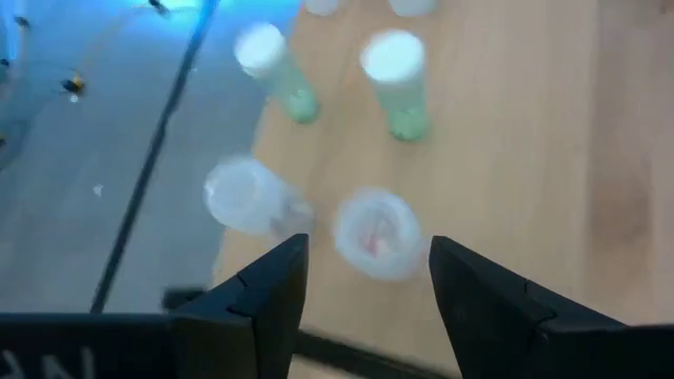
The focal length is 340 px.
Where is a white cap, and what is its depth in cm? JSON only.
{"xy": [260, 41], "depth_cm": 17.7}
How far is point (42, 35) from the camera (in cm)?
228.2
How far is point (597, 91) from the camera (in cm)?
31.9
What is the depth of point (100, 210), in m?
1.63
